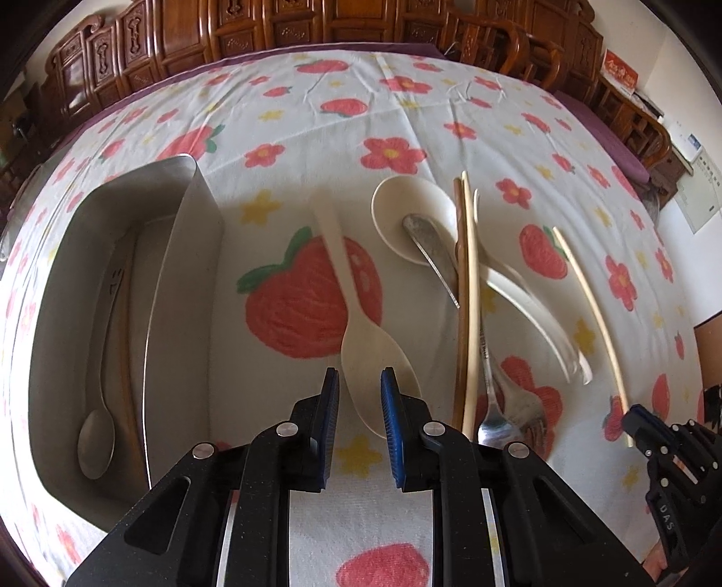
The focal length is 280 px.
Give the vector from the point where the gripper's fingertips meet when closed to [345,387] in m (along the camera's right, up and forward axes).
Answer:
(-0.007, -0.005, 0.004)

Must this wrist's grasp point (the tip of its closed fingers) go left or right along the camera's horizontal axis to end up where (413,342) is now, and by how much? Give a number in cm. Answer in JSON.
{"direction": "right", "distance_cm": 2.8}

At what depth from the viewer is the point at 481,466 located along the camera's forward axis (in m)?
0.07

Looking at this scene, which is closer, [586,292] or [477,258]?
[477,258]

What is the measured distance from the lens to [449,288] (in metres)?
0.15

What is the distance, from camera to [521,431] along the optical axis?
11.0cm

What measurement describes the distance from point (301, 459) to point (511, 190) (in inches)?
9.51

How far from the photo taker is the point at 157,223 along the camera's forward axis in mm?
167

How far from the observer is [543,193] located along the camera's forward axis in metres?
0.20

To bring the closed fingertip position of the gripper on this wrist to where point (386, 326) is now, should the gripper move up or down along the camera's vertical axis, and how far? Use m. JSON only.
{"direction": "up", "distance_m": 0.025}

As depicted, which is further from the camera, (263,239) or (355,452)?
(263,239)

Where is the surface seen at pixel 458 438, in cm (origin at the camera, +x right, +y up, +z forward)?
(2.9, -3.9, 7.3)

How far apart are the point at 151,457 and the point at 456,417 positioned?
5.38 inches

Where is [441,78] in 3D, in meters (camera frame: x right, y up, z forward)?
(0.120, 0.341, 0.296)

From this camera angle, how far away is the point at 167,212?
0.17 metres

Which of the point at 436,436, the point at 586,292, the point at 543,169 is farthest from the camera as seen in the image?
the point at 543,169

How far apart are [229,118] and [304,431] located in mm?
319

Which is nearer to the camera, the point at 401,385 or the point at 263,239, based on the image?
the point at 401,385

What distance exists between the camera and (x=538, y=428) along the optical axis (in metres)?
0.11

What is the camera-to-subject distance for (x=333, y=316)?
148mm

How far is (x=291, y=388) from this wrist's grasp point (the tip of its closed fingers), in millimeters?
35

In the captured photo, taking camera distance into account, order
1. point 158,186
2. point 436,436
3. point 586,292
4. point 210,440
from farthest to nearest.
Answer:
point 586,292
point 158,186
point 210,440
point 436,436

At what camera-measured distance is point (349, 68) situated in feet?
0.96

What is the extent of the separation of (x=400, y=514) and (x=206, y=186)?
210mm

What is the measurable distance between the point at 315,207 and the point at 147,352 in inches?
5.41

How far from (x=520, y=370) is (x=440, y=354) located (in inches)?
2.07

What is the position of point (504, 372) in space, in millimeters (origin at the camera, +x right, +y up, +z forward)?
(79, -36, 135)
